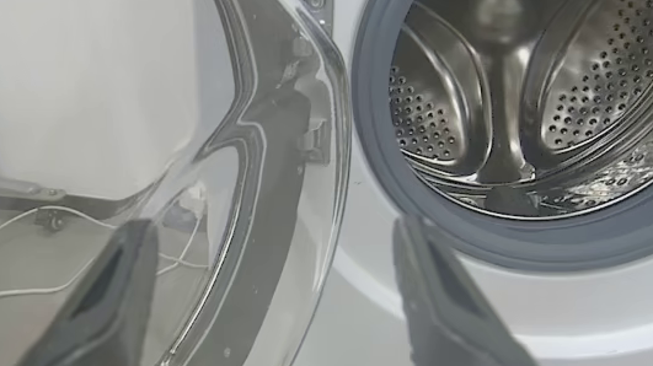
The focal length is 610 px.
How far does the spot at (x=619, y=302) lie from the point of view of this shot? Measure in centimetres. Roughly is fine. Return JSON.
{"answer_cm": 55}
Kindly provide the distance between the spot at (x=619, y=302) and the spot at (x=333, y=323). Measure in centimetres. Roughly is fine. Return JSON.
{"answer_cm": 26}
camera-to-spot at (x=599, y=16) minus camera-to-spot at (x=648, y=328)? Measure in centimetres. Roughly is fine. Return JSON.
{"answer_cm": 28}
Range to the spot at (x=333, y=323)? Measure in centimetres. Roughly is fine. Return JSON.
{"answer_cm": 58}
